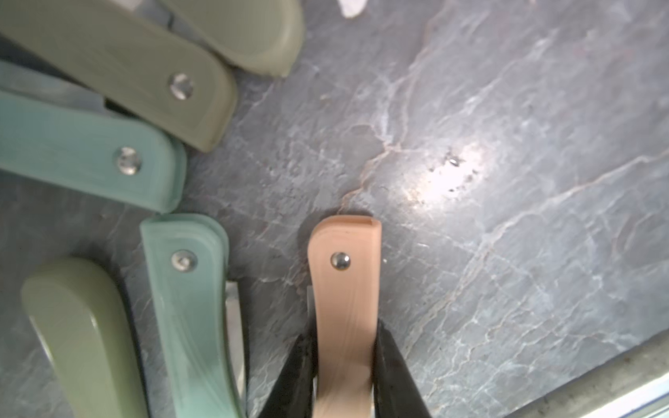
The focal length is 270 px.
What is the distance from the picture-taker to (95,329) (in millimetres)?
85

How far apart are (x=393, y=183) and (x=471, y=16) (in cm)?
4.4

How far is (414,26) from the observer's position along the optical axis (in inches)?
2.57

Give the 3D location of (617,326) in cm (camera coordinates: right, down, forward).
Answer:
(10.3, 4.0, 9.4)

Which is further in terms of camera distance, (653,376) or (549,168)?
(653,376)

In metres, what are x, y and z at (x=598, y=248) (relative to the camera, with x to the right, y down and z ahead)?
(0.087, 0.012, 0.084)

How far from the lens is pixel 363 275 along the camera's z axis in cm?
7.8

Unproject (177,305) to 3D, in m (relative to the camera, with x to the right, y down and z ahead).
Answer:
(-0.046, 0.027, 0.081)

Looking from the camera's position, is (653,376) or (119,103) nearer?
(119,103)

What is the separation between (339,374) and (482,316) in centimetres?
5.3

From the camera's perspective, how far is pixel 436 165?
76mm

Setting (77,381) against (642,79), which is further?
(77,381)

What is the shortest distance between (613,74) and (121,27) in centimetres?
12.4

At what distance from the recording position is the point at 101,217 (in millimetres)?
82

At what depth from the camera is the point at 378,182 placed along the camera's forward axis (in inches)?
3.07

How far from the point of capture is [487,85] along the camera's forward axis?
6.9 centimetres

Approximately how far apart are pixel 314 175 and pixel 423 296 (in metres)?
0.053

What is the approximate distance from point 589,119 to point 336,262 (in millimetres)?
82

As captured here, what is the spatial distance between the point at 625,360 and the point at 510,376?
47 mm

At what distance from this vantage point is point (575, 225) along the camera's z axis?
82mm

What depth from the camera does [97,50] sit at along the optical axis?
0.062m
